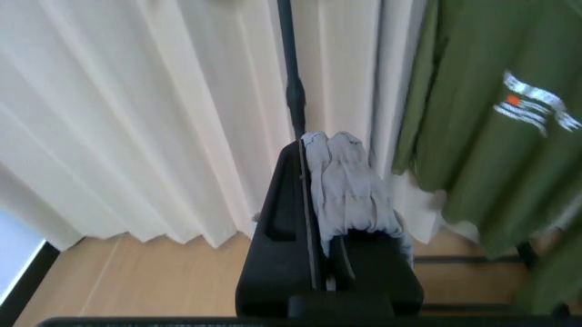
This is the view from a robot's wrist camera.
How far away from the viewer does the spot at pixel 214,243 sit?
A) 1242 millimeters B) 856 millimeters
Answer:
A)
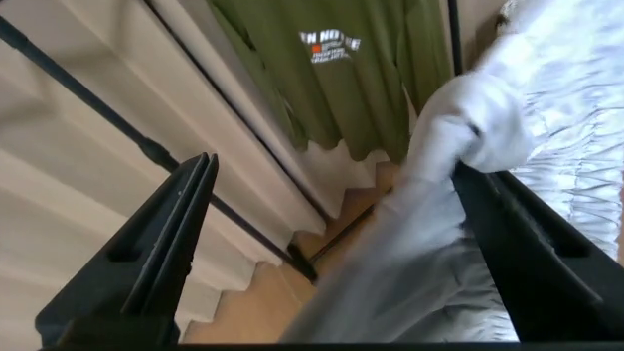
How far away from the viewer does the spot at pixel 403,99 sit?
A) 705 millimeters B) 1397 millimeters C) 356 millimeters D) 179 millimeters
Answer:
A)
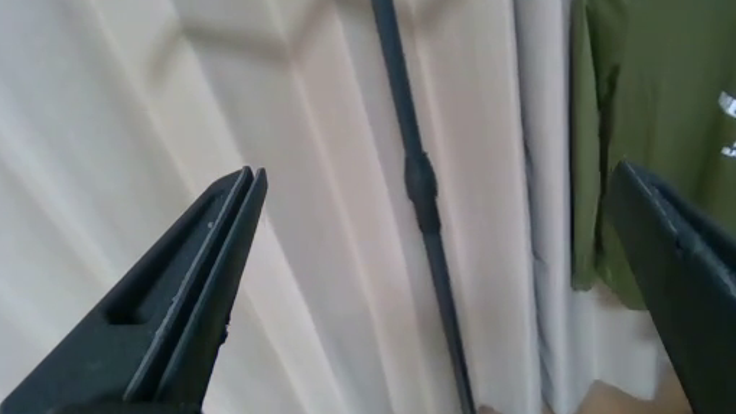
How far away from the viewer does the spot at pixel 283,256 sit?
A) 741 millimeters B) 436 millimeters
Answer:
A)
